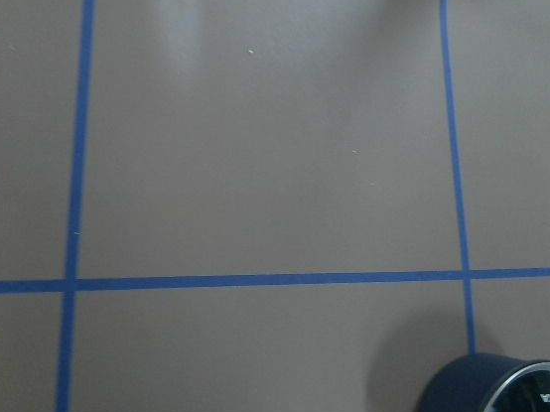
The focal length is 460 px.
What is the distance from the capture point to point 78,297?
1.271ft

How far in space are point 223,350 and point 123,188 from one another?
17.2cm

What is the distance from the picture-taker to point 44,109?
0.40 m

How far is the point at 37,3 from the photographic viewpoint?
41.0 centimetres

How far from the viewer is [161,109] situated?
43.2 cm

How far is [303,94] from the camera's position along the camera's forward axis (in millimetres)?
483

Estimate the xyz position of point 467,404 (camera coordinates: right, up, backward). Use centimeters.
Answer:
(18.1, -18.8, -43.9)

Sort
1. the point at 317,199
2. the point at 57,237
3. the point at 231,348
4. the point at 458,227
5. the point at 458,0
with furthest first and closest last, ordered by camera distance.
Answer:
the point at 458,0, the point at 458,227, the point at 317,199, the point at 231,348, the point at 57,237

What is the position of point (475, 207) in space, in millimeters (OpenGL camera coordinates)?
(231, -2, -534)

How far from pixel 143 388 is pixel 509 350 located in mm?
398

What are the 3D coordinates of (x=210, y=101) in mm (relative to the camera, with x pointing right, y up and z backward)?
(-63, 102, -449)

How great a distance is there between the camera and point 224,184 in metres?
0.44

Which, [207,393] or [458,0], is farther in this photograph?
[458,0]

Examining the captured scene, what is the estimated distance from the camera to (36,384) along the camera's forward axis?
36.8cm

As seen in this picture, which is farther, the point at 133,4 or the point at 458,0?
the point at 458,0

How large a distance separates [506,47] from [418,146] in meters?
0.20

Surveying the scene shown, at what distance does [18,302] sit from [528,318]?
530mm

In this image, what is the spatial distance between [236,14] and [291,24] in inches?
2.37

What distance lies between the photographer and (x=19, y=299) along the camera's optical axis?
1.224ft

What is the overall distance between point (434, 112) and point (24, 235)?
1.453 ft

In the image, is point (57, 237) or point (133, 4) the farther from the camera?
point (133, 4)

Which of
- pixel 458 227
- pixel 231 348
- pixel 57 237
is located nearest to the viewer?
pixel 57 237

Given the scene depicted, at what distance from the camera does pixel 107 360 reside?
15.25 inches
